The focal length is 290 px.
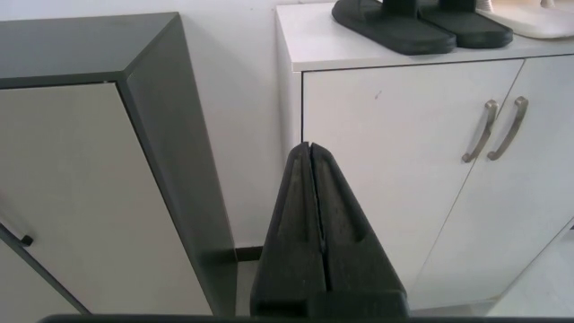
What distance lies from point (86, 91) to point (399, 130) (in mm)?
200

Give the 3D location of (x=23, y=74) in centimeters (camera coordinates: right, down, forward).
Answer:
(-14.7, -5.1, 16.4)

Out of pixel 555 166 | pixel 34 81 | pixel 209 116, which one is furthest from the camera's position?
pixel 209 116

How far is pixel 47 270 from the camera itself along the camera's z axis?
28.1 cm

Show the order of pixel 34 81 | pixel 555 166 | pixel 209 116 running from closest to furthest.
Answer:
pixel 34 81 < pixel 555 166 < pixel 209 116

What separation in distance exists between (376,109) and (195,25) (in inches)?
8.05

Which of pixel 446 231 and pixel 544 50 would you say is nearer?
pixel 544 50

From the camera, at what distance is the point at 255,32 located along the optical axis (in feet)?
0.98

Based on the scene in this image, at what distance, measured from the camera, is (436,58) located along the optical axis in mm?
171

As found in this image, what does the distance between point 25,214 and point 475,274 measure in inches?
18.78

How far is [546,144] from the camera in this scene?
0.23 m

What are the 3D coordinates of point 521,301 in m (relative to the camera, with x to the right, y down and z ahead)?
(0.331, 0.192, 0.411)

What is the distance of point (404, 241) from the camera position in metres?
0.30

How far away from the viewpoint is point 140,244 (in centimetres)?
26.5

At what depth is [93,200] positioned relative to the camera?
0.745 feet

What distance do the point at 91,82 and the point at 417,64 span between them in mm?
189

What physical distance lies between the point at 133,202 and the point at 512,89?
283 millimetres

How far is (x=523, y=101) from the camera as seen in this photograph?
0.19 metres

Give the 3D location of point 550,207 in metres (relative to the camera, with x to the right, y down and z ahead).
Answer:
(0.257, 0.041, 0.284)

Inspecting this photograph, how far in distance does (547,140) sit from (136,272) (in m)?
0.38

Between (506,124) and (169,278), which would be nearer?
(506,124)

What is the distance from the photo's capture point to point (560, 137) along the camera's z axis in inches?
8.75

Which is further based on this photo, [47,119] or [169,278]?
[169,278]
